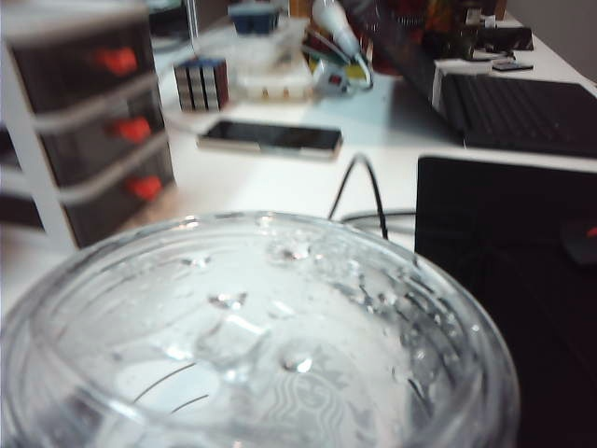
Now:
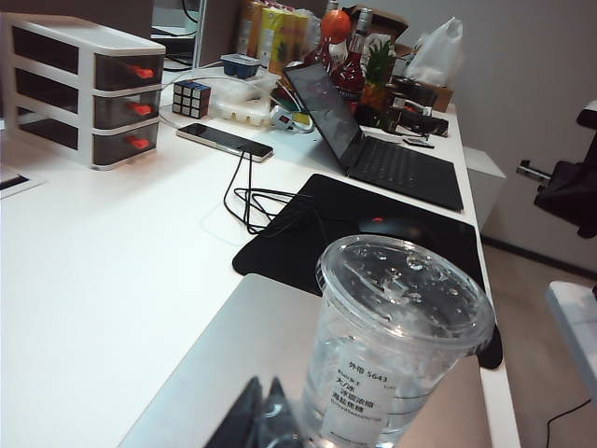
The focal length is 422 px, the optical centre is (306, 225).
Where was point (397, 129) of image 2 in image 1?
[474, 54]
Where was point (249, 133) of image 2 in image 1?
[294, 114]
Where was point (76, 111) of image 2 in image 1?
[19, 166]
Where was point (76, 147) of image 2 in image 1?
[44, 230]
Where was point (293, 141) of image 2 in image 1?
[357, 109]
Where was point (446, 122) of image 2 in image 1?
[528, 30]
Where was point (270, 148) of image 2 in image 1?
[337, 132]
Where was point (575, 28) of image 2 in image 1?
out of view
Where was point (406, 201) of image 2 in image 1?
[578, 166]
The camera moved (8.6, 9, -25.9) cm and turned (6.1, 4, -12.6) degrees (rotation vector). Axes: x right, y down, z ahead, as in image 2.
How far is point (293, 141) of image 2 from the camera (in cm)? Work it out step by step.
Same point in image 1: (357, 109)
Lens distortion: small
With the camera's turn undone = (357, 109) rotated by (-6.1, -4, 12.6) degrees = (345, 167)
Parallax in x = 345 − 293 = 52 px
Pixels from centre = 345 − 306 = 39 px
Depth = (focal length × move right − pixels from centre × move ahead) ÷ parallax = (422 × 8.6 − 39 × (-25.9)) ÷ 52 = (3629.2 − (-1010.1)) ÷ 52 = 4639.3 ÷ 52 = 89.2 cm
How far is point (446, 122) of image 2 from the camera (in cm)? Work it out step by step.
Same point in image 1: (528, 30)
Lens distortion: small
With the camera's turn undone = (528, 30) rotated by (-6.1, -4, 12.6) degrees = (514, 133)
Parallax in x = 514 − 446 = 68 px
Pixels from centre = 514 − 306 = 208 px
Depth = (focal length × move right − pixels from centre × move ahead) ÷ parallax = (422 × 8.6 − 208 × (-25.9)) ÷ 68 = (3629.2 − (-5387.2)) ÷ 68 = 9016.4 ÷ 68 = 132.6 cm
